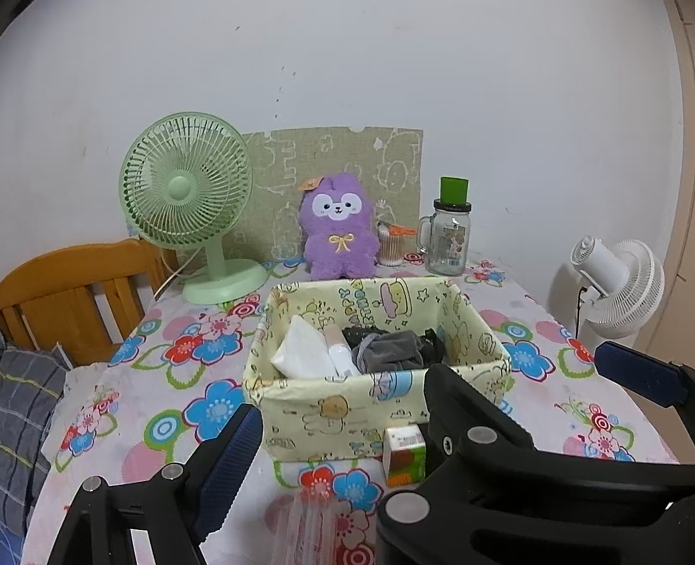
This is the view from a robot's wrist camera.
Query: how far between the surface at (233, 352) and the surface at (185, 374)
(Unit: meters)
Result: 0.071
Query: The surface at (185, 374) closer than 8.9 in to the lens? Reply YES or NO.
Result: NO
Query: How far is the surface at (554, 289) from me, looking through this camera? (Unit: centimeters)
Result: 78.9
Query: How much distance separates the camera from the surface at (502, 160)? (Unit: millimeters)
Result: 634
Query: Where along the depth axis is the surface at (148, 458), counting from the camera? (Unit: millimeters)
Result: 223
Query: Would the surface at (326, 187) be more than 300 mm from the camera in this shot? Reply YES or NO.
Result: YES
